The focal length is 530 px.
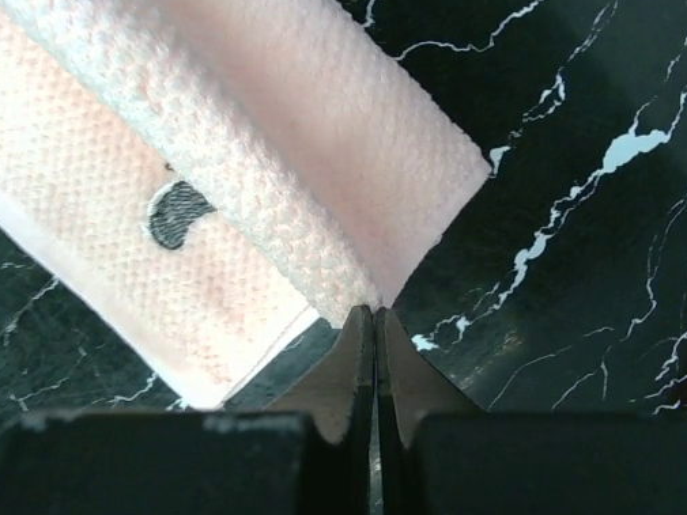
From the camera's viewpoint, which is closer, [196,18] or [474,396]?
[196,18]

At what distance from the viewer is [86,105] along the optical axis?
21.2 centimetres

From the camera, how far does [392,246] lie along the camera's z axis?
0.163 m

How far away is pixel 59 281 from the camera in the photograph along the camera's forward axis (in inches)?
9.27

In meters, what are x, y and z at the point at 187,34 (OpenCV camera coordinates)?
(-0.046, -0.065, 0.158)

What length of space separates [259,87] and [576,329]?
0.160m

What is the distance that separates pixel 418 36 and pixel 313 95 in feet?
0.208

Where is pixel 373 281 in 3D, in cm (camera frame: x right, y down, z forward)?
(0.9, 0.7, 15.2)

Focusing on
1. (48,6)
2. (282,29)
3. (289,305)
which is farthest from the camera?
(289,305)

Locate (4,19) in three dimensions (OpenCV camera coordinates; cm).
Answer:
(-12.7, -9.0, 20.7)

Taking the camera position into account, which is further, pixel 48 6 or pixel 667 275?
pixel 667 275

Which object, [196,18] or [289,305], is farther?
[289,305]

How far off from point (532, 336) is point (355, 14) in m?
0.150

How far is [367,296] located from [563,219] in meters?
0.108

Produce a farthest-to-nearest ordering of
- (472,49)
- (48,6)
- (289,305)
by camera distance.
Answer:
(289,305) > (472,49) > (48,6)

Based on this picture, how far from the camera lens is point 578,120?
20.4cm

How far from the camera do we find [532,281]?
218mm

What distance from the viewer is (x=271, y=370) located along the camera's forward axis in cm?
23.5

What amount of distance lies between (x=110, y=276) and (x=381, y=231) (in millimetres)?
126

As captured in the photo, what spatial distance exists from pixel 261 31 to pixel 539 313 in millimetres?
153

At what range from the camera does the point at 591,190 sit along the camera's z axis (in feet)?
0.686

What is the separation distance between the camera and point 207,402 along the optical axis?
0.236m

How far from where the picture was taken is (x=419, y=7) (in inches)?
7.91
